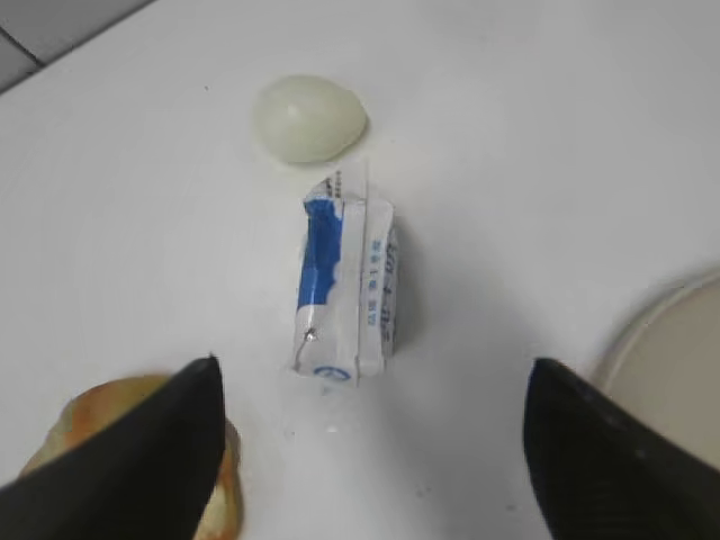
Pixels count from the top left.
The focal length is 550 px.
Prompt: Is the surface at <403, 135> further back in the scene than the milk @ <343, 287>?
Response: yes

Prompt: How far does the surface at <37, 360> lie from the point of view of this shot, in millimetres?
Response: about 300 millimetres

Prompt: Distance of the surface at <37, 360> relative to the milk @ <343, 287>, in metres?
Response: about 0.198 metres

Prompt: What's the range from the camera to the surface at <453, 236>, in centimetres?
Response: about 31.3 centimetres

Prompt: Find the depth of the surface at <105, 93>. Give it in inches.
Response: about 12.9 inches

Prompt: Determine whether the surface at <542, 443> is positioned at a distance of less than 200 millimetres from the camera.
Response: yes

